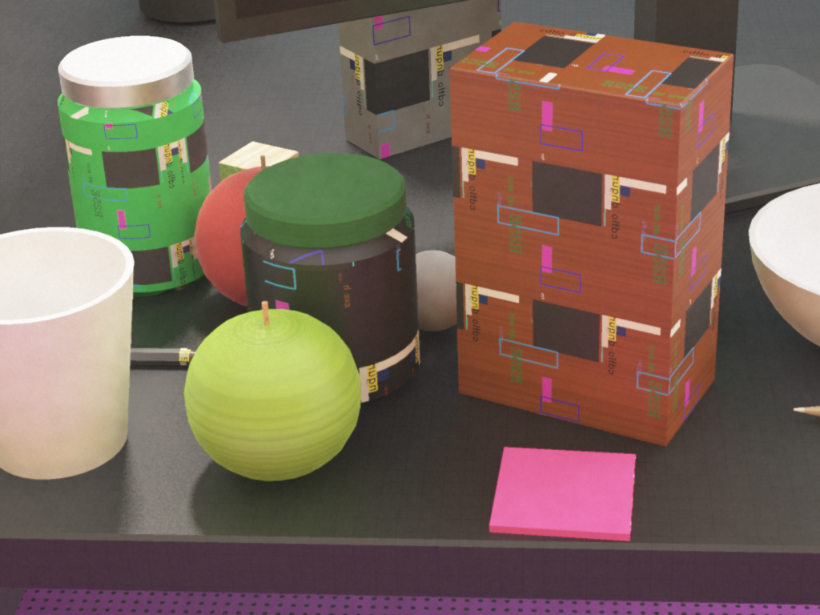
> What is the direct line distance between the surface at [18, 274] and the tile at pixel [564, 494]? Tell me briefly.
About 26.4cm apart.
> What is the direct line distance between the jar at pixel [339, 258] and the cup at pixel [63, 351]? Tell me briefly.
About 12.4cm apart.
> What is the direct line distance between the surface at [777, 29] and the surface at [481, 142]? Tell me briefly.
About 54.0cm apart.
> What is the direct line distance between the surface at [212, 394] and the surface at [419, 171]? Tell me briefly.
About 33.8cm apart.
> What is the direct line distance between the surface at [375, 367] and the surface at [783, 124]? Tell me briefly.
About 37.4cm apart.
